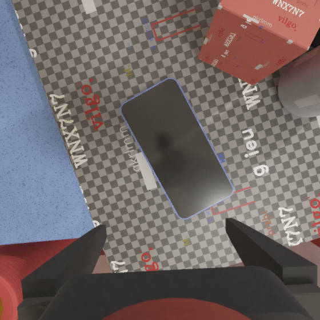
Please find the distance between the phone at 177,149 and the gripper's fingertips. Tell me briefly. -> The distance from the fingertips to the phone at 177,149 is 10.5 cm.
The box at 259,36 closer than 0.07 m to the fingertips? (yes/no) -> no
